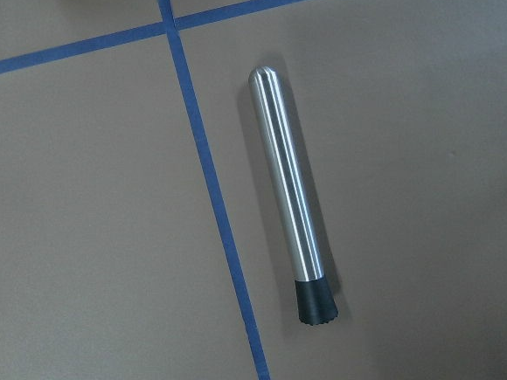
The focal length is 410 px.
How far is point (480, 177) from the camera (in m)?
0.35
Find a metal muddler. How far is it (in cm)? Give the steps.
Pixel: (316, 305)
Edge pixels: (265, 67), (320, 323)
Apparent size = sqrt((320 - 265)**2 + (323 - 67)**2) = 262 px
Actual size ~ 20.6 cm
Distance from the camera = focal length * actual size / apparent size = 410 * 20.6 / 262 = 32.2 cm
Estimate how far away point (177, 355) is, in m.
0.34
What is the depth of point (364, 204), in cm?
34.6
